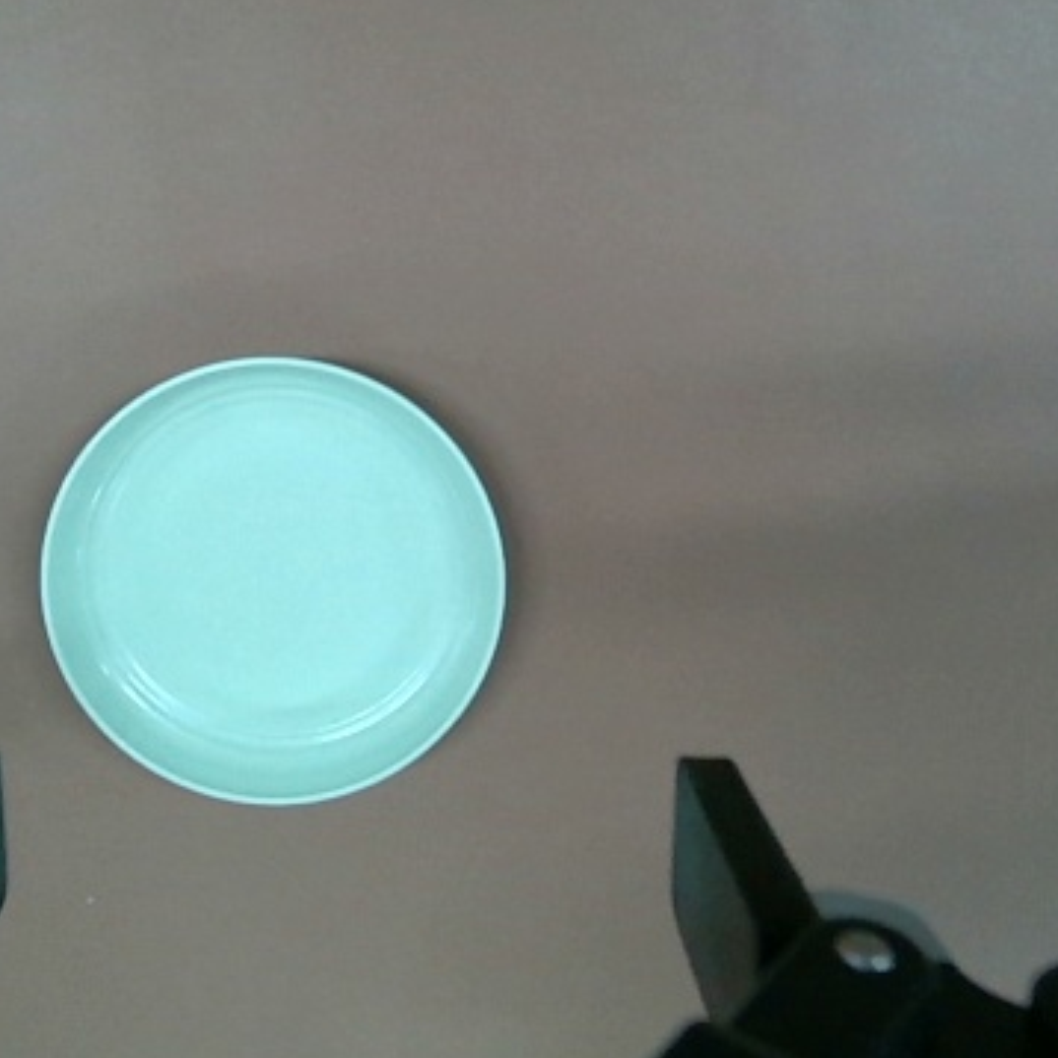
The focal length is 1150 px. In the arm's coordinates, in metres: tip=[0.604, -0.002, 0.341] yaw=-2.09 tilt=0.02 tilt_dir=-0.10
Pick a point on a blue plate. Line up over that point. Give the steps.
Blue plate: at (276, 539)
Where the gripper would land: (396, 427)
Offset right in the picture ≈ -0.054 m
Offset up in the picture ≈ -0.052 m
Picture right, in the arm's axes = (cos(yaw), sin(yaw)) = (cos(-2.09), sin(-2.09)) = (-0.496, -0.868)
Picture up, in the arm's axes = (-sin(yaw), cos(yaw)) = (0.868, -0.496)
Move = offset right × picture right + offset up × picture up = -0.054 × (-0.496, -0.868) + (-0.052) × (0.868, -0.496) = (-0.018, 0.073) m
New position = tip + move = (0.604, -0.002) + (-0.018, 0.073) = (0.586, 0.071) m
Length of the move = √((-0.018)² + 0.073²) = 0.075 m
Lined up before moving (within 0.02 m)? 0.075 ≥ 0.02, so no
